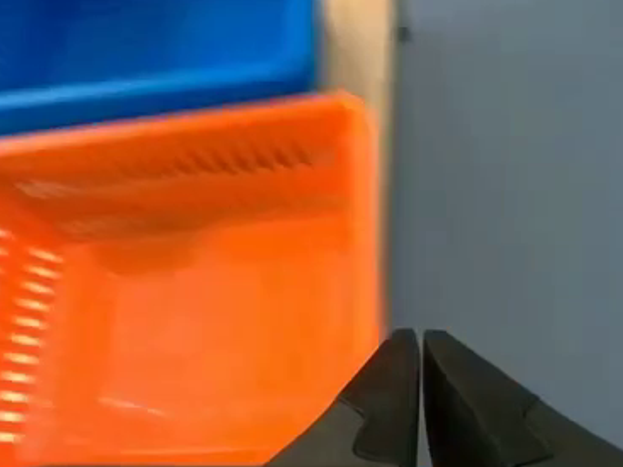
Question: how far away is the spot at pixel [158, 97] from the camera in this shot
Answer: That's 18.5 cm.

Question: The spot at pixel [207, 206] is how far from the spot at pixel [165, 34]?
Answer: About 9.8 cm.

Question: Quick one: depth of the spot at pixel [4, 306]?
Answer: 21.8 cm or so.

Question: Need depth of the spot at pixel [165, 34] from the camera.
Answer: 27.1 cm or so.

